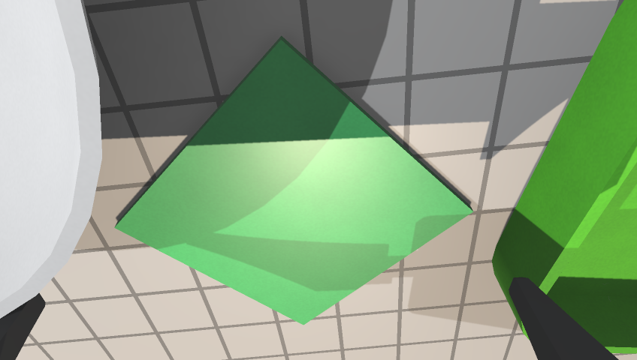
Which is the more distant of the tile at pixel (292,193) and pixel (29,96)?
the tile at pixel (292,193)
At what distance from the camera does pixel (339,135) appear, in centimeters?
10.4 cm
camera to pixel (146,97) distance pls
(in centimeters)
9.9 cm
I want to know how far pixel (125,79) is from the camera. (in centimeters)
9.6 cm
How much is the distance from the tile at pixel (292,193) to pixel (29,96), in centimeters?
6.3 cm
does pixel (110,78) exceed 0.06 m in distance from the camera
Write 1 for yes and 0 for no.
1
